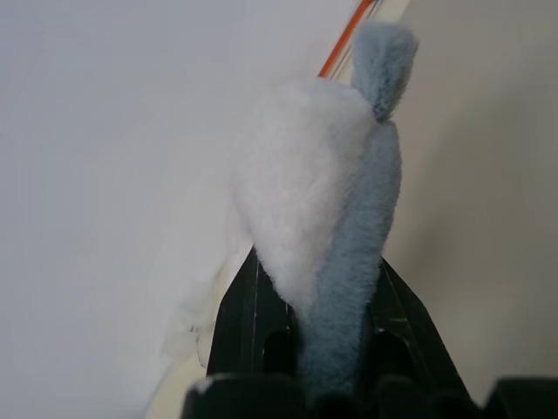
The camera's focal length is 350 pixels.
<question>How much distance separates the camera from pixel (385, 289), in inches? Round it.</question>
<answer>around 3 in</answer>
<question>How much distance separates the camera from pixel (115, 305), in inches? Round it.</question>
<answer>around 22 in</answer>
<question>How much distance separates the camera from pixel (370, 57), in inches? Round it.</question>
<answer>around 3 in</answer>
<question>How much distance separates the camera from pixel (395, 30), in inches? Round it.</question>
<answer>around 3 in</answer>
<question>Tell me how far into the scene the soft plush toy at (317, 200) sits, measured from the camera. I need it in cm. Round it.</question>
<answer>around 6 cm</answer>
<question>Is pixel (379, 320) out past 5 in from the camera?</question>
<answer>no</answer>
